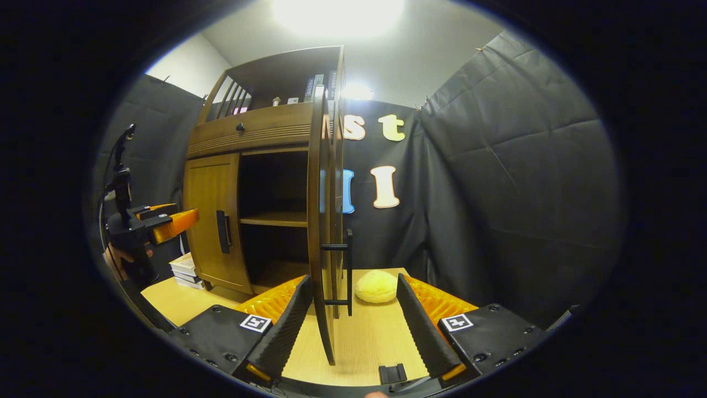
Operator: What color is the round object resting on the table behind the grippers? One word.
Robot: Yellow
Operator: Can you tell how far the spot at pixel column 360, row 216 is from the camera?
Robot: 116 cm
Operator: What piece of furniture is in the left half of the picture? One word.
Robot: Cabinet
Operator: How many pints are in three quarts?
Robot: There are six pints in three quarts.
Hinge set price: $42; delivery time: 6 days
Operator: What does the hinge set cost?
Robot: $42
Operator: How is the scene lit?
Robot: It is lit by bright overhead lights that look washed out at the top of the picture.
